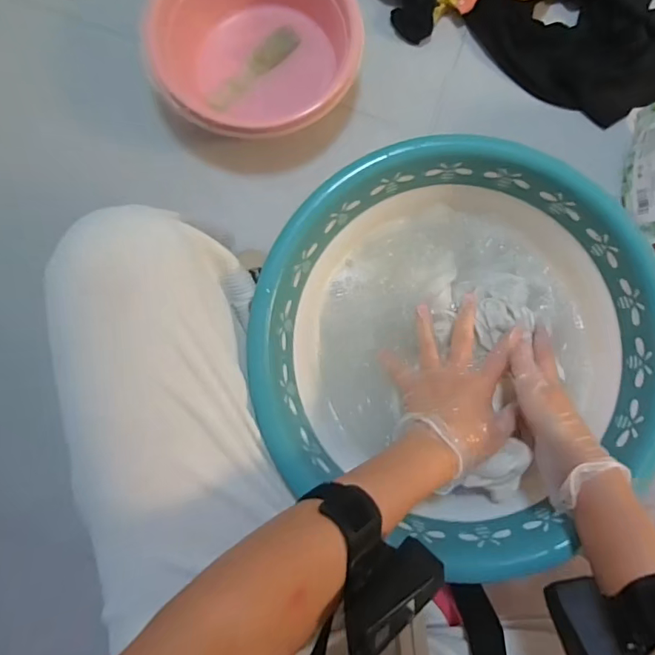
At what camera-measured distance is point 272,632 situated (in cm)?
28.0

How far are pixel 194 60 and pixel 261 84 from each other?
114mm

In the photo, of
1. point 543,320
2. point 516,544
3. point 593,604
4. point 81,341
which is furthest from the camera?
point 543,320

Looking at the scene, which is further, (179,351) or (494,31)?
(494,31)

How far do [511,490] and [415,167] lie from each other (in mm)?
306

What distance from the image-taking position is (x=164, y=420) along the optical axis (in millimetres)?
379

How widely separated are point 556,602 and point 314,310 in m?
0.319

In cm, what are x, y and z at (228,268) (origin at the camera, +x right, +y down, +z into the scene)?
(-8.3, -5.4, 44.2)

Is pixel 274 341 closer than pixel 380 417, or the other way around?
pixel 274 341

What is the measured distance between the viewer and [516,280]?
49.5 cm

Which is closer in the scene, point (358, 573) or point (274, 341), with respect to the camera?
point (358, 573)

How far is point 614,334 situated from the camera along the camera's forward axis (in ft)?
1.515

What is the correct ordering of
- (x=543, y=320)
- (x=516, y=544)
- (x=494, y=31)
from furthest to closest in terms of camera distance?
1. (x=494, y=31)
2. (x=543, y=320)
3. (x=516, y=544)

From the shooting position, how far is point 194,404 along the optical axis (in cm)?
38.4

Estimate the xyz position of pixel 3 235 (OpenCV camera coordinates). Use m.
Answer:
(-0.663, -0.202, 1.116)

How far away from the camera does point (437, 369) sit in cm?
45.1

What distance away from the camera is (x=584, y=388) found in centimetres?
48.5

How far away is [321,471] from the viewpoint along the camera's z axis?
434mm

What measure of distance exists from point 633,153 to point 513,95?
0.744 feet

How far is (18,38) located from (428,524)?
3.853ft

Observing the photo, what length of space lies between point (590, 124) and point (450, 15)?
0.311 m

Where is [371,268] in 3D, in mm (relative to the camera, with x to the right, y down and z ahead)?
(49, -64, 509)

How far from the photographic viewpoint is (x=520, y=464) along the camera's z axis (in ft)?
1.388
